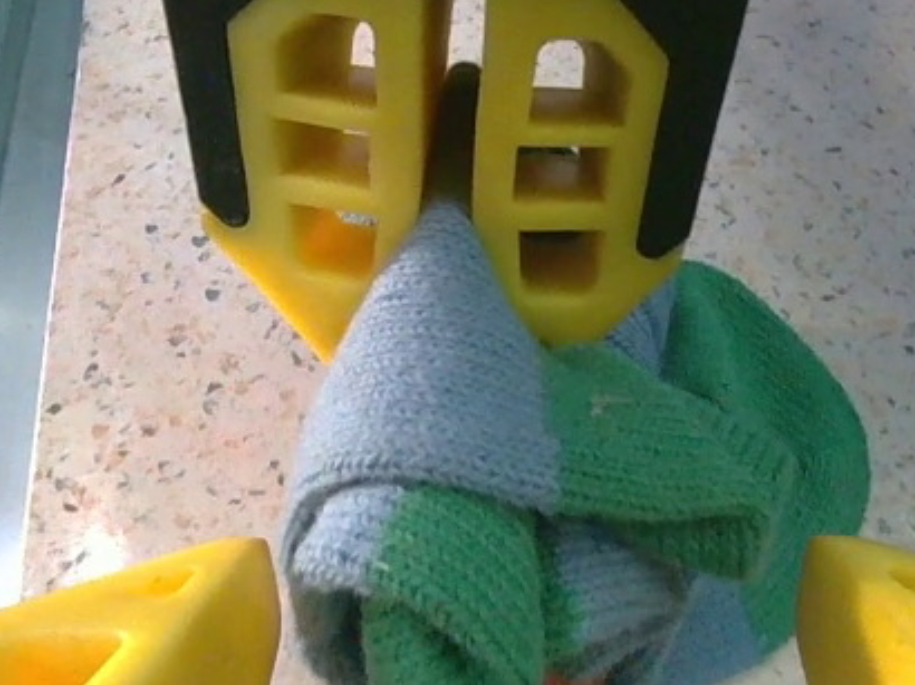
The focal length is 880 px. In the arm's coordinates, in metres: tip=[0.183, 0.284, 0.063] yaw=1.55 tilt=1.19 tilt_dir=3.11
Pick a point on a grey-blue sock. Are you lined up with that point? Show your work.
Grey-blue sock: pixel (565, 496)
Spot straight below the gripper: (536, 583)
Error right in the image ~ 0.003 m
Error up in the image ~ 0.002 m
Image right, in the arm's axes = (cos(yaw), sin(yaw)) = (cos(1.55), sin(1.55)) = (0.021, 1.000)
Image up, in the arm's axes = (-sin(yaw), cos(yaw)) = (-1.000, 0.021)
Move = error right * image right + error up * image up = 0.003 * (0.021, 1.000) + 0.002 * (-1.000, 0.021) = (-0.002, 0.003) m
Target = tip + move = (0.183, 0.284) + (-0.002, 0.003) = (0.181, 0.287) m
Distance to move = sqrt((-0.002)**2 + 0.003**2) = 0.004 m
Lined up (within 0.02 m)? 0.004 < 0.02, so yes
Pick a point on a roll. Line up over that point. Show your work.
Roll: pixel (465, 284)
Spot straight below the gripper: (536, 583)
Error right in the image ~ -0.008 m
Error up in the image ~ 0.025 m
Image right, in the arm's axes = (cos(yaw), sin(yaw)) = (cos(1.55), sin(1.55)) = (0.021, 1.000)
Image up, in the arm's axes = (-sin(yaw), cos(yaw)) = (-1.000, 0.021)
Move = error right * image right + error up * image up = -0.008 * (0.021, 1.000) + 0.025 * (-1.000, 0.021) = (-0.025, -0.007) m
Target = tip + move = (0.183, 0.284) + (-0.025, -0.007) = (0.158, 0.277) m
Distance to move = sqrt((-0.025)**2 + (-0.007)**2) = 0.026 m
Lined up to begin with (within 0.02 m)? 0.026 >= 0.02, so no
